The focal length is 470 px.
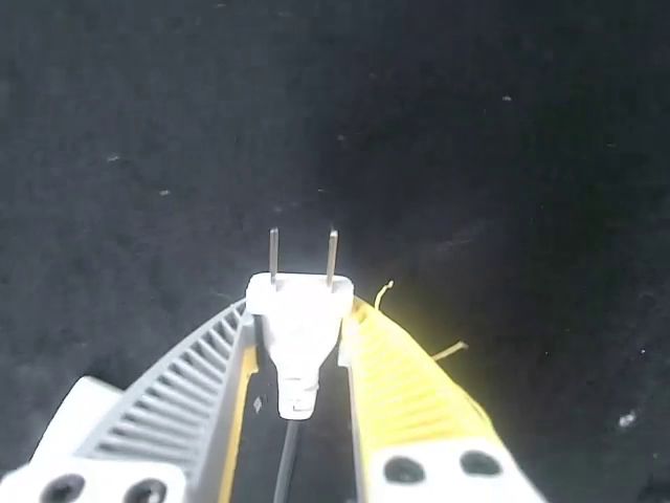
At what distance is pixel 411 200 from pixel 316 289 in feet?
0.172

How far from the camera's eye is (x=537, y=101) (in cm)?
14.2

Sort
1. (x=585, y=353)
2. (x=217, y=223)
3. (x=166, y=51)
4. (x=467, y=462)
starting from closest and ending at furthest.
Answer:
1. (x=467, y=462)
2. (x=166, y=51)
3. (x=217, y=223)
4. (x=585, y=353)

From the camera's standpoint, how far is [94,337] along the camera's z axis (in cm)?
17.6

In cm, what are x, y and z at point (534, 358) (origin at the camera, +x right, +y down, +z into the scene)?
(8.0, 4.3, 18.0)

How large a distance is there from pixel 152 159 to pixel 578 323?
15.8cm

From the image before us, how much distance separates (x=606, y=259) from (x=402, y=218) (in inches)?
2.83

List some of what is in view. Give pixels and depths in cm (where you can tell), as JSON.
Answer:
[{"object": "limp cord", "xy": [285, 460]}, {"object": "white plug", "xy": [299, 341], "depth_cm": 12.2}, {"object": "black table", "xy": [504, 157], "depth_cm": 14.9}]

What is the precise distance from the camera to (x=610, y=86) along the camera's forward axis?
0.460 ft

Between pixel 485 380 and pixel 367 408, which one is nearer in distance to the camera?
pixel 367 408

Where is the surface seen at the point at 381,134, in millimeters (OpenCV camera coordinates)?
(18, -33, 146)

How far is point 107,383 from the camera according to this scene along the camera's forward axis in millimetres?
184

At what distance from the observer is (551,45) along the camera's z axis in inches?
5.34

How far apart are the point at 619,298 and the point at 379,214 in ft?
0.301

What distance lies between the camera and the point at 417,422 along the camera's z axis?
8.7 centimetres

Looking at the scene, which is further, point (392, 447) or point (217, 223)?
point (217, 223)

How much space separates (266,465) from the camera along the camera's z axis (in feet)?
0.661

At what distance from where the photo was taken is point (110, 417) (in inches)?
3.35
